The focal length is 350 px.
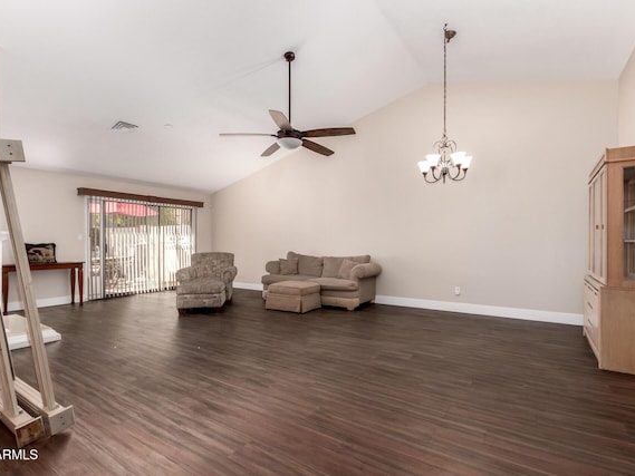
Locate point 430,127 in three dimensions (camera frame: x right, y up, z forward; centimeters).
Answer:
(184, 180, 575)

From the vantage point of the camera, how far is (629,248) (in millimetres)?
3010

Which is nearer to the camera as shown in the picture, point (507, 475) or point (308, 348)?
point (507, 475)

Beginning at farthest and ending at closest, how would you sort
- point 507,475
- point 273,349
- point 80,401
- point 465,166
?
point 465,166, point 273,349, point 80,401, point 507,475

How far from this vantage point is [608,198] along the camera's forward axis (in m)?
3.04

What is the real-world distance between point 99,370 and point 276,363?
1.49 m

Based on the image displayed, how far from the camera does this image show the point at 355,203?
21.6ft

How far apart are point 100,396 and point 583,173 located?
584 centimetres

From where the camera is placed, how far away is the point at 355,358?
3346 millimetres

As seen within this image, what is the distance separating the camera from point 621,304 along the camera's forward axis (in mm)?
2970

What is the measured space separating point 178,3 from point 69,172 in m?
4.52

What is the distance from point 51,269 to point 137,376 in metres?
4.08

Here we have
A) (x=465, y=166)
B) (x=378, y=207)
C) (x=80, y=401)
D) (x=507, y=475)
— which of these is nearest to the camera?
(x=507, y=475)

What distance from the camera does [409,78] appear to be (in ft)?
18.1

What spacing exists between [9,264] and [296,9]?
18.6 ft

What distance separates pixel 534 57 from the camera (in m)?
4.26

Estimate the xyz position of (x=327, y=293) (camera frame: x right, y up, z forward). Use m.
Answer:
(0.16, -0.92, 5.82)

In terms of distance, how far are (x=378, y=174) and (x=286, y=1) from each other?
132 inches

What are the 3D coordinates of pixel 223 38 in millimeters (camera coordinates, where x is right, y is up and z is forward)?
(-998, 2125, 3739)

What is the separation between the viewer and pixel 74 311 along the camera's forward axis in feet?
17.9

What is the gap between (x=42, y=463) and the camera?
1.75 metres

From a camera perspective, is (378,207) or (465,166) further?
(378,207)

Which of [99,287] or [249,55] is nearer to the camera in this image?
[249,55]
